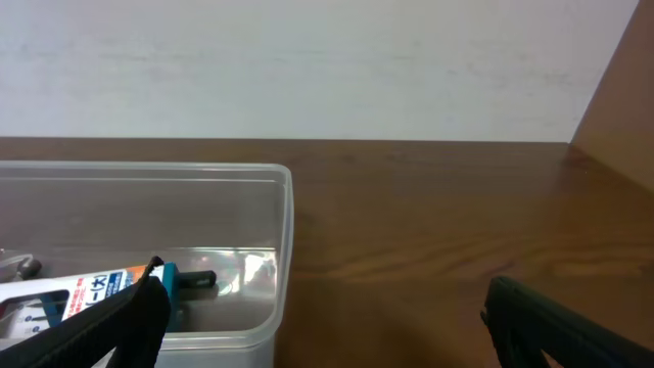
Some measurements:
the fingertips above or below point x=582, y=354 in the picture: Above.
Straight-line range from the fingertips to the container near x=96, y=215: 32.6 cm.
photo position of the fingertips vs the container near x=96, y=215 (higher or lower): Lower.
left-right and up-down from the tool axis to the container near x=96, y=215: Left: 22.9 cm, then down: 9.5 cm.
